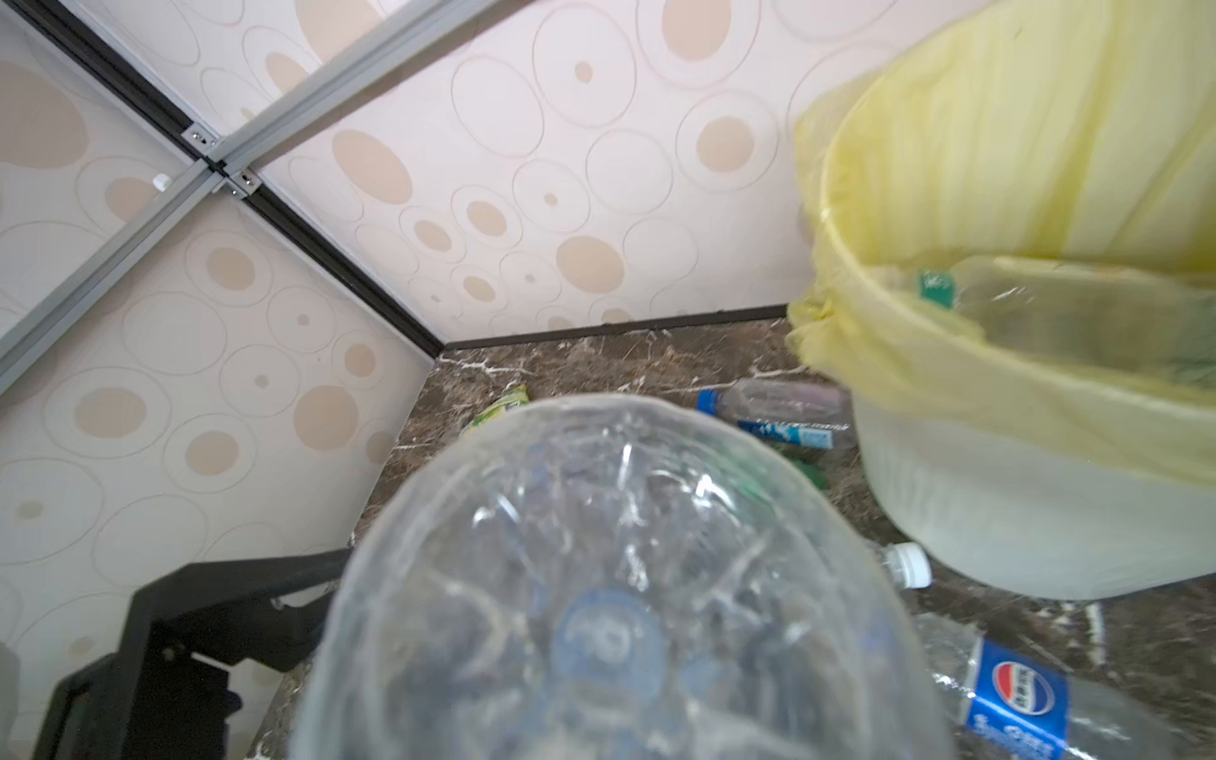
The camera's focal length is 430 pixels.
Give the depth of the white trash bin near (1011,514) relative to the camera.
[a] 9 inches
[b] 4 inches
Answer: a
